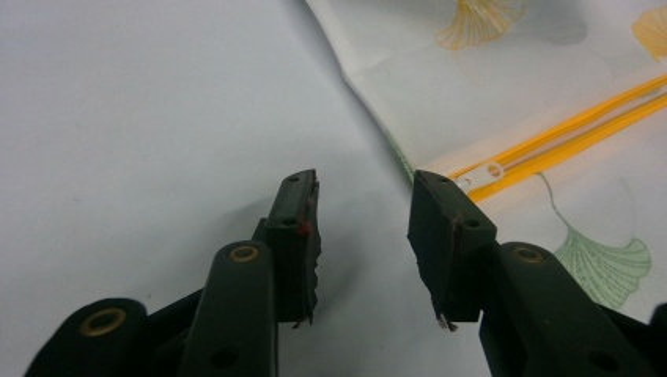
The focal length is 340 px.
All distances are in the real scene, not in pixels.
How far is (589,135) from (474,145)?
0.196 feet

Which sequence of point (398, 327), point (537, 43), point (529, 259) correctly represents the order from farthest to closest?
point (537, 43)
point (398, 327)
point (529, 259)

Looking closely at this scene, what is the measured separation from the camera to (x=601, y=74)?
17.5cm

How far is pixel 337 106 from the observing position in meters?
0.155

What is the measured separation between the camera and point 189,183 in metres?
0.133

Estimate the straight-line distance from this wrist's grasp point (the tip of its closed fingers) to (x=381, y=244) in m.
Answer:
0.024

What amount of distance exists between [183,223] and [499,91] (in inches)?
5.98

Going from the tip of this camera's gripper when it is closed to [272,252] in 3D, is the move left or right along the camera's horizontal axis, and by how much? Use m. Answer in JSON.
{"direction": "left", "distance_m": 0.023}

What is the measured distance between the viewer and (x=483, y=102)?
0.159 m

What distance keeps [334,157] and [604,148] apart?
0.127 metres

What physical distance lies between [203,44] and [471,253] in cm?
15.1

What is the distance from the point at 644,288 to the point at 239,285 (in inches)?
6.10

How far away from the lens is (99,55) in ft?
0.500

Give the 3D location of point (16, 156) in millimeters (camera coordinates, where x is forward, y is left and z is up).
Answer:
(130, 122, 13)

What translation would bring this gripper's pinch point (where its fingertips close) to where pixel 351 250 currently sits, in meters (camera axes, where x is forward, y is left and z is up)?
(0.015, 0.003, -0.016)

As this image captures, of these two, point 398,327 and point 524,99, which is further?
point 524,99

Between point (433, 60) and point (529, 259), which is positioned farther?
point (433, 60)

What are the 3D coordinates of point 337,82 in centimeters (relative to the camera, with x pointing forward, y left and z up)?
(16.0, -0.2, 5.0)

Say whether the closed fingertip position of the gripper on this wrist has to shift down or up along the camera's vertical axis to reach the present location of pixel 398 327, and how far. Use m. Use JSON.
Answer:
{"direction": "down", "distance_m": 0.041}

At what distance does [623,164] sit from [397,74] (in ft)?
0.363

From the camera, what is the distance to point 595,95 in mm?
169

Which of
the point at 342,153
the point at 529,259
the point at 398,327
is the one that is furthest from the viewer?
the point at 342,153

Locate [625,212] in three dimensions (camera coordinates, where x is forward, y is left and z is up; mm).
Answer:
(144, -124, -10)

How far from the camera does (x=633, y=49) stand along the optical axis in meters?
0.185

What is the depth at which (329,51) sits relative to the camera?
0.167 meters

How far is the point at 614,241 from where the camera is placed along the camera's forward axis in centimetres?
13.8
